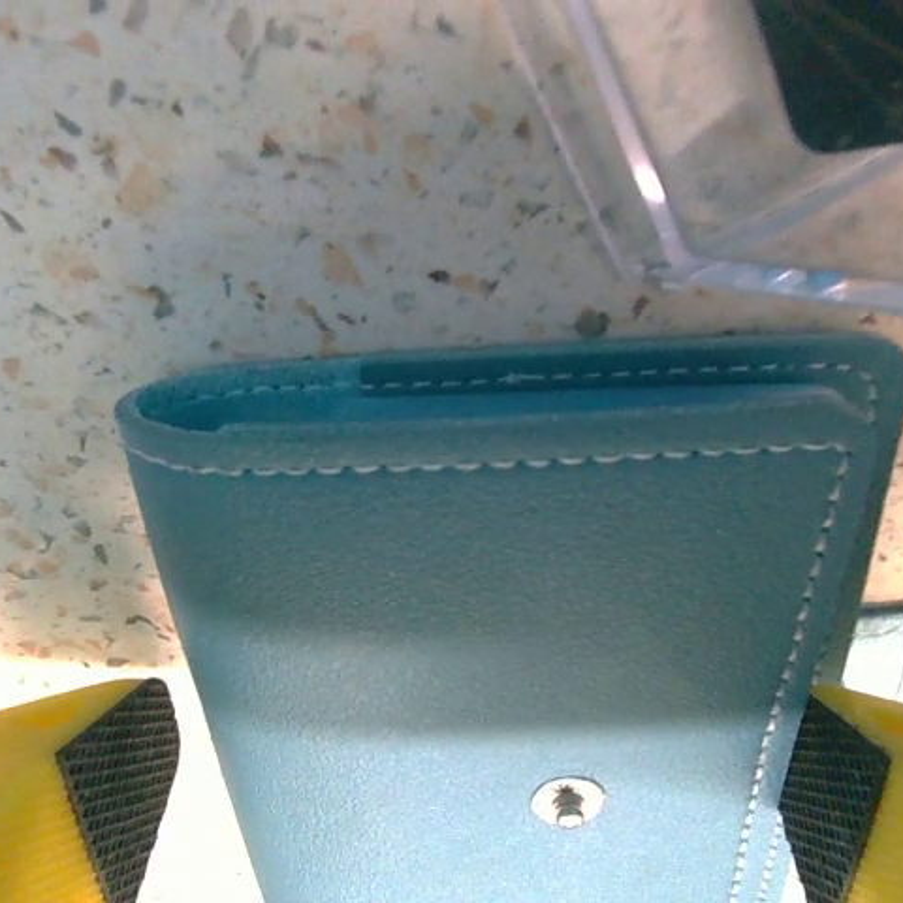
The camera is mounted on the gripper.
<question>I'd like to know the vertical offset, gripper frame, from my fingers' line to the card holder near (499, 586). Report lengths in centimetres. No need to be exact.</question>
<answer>3 up</answer>
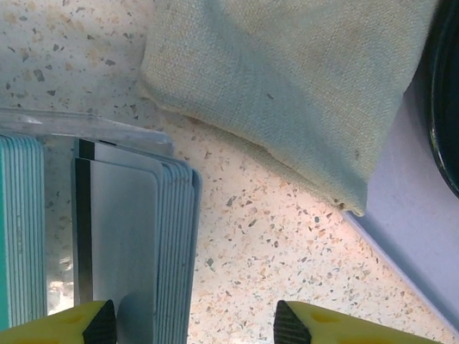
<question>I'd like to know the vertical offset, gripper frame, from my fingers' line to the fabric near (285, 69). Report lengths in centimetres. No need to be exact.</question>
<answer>6 up</answer>
